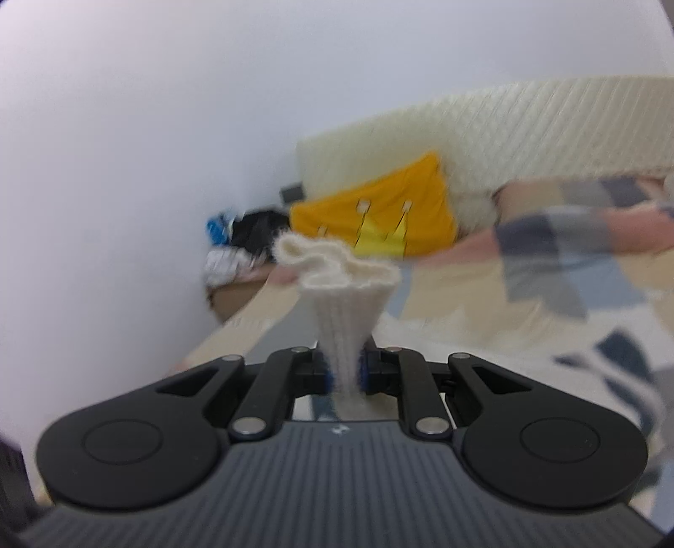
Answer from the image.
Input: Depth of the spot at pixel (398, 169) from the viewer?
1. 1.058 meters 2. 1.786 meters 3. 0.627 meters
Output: 1.
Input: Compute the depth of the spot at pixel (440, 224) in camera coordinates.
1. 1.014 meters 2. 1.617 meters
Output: 1.
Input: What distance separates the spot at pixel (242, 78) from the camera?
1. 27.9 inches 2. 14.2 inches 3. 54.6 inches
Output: 3.
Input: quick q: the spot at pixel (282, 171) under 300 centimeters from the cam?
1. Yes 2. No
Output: 1.
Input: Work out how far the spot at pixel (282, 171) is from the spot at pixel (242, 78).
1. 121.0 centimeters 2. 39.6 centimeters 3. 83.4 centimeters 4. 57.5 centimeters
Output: 4.
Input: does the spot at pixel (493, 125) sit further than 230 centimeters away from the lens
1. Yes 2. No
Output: 2.
